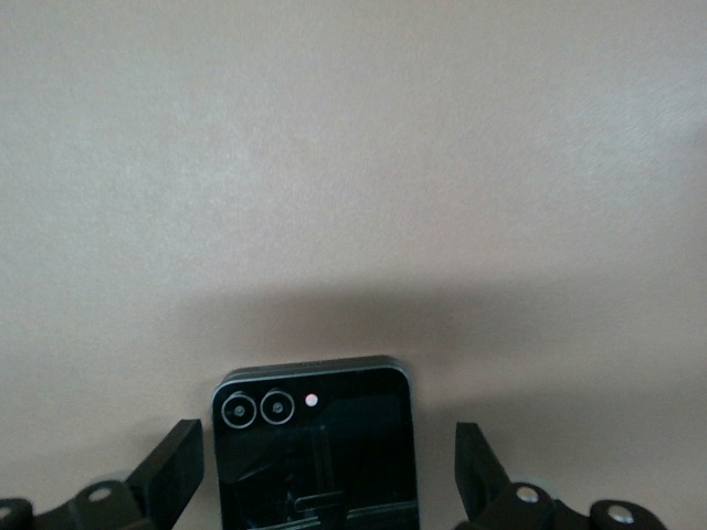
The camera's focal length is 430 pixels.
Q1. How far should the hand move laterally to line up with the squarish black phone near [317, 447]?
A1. About 0.3 centimeters to the left, I think.

